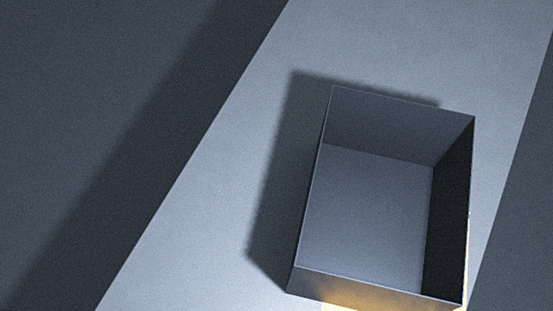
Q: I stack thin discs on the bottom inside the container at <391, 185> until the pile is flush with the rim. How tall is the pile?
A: 21.4 cm
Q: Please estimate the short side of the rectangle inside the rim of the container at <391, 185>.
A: 24.3 cm
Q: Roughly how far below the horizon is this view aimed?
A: 65°
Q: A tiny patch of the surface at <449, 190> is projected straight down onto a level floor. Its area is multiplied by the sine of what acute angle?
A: 0°
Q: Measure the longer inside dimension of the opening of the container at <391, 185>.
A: 31.7 cm
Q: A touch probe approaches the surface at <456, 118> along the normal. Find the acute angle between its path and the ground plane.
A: 0°
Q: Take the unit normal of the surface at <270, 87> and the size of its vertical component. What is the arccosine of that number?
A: 0°
